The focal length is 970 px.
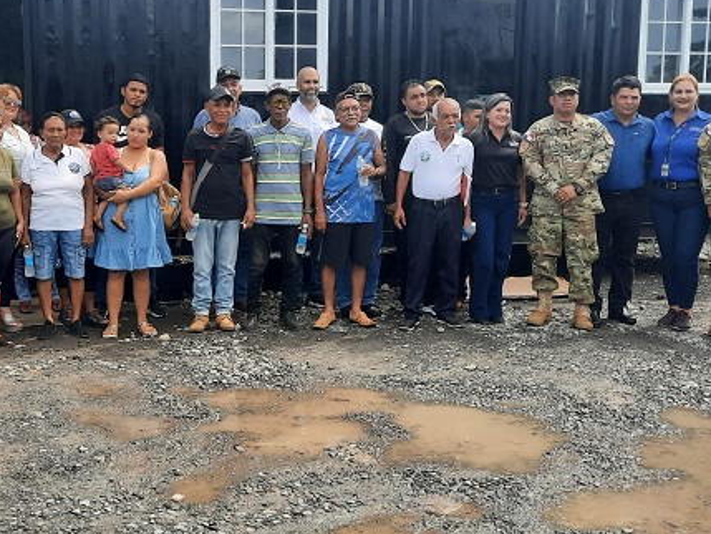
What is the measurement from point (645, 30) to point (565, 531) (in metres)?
6.83

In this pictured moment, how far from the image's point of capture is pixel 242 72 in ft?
25.9

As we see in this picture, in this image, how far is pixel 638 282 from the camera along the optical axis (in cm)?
907

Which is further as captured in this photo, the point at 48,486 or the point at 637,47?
the point at 637,47

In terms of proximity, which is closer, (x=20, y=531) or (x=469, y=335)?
(x=20, y=531)

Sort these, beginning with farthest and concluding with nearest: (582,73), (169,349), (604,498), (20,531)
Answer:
(582,73) > (169,349) > (604,498) > (20,531)

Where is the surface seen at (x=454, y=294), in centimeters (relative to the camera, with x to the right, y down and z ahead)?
(68, 19, 693)

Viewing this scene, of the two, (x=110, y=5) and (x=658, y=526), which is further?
(x=110, y=5)

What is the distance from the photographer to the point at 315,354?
19.6ft

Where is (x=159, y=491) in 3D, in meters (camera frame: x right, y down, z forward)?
(-0.76, 0.88, 3.73)

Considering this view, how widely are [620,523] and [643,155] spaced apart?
3767 millimetres

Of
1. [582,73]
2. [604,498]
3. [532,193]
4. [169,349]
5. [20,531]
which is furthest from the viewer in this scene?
[582,73]

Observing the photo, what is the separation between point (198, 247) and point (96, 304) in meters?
0.89

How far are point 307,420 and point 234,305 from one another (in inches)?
103

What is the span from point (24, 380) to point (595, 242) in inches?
153

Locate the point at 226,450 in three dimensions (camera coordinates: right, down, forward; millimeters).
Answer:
(-567, 801, 4205)

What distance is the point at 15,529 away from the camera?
131 inches

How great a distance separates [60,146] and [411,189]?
2.45 meters

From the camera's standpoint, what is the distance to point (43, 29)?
23.2ft

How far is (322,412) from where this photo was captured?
15.8 ft

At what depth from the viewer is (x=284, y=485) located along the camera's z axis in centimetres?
384

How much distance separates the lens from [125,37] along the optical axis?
7341 millimetres

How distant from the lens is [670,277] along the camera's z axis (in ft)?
23.0
